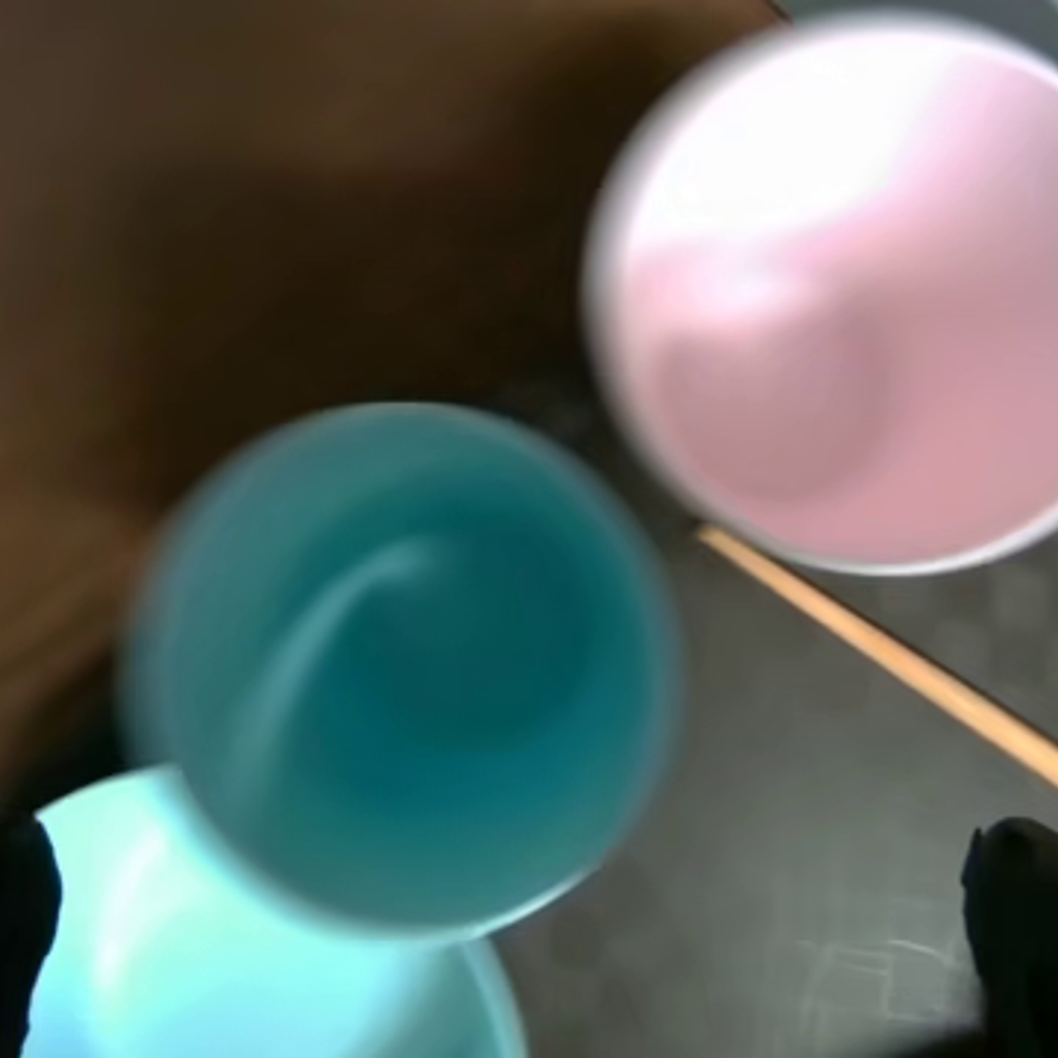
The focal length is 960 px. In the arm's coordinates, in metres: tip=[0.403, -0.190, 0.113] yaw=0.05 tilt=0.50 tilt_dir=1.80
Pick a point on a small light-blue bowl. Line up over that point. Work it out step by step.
Small light-blue bowl: at (277, 965)
Where the gripper would land: (564, 701)
Gap right in the picture ≈ -0.064 m
Gap up in the picture ≈ -0.062 m
Picture right, in the arm's axes = (cos(yaw), sin(yaw)) = (cos(0.05), sin(0.05)) = (0.999, 0.050)
Picture up, in the arm's axes = (-sin(yaw), cos(yaw)) = (-0.050, 0.999)
Move = gap right × picture right + gap up × picture up = -0.064 × (0.999, 0.050) + (-0.062) × (-0.050, 0.999) = (-0.061, -0.065) m
Goal = tip + move = (0.403, -0.190) + (-0.061, -0.065) = (0.342, -0.255) m
Length of the move = √((-0.061)² + (-0.065)²) = 0.089 m
Already lined up (within 0.02 m)? 0.089 ≥ 0.02, so no
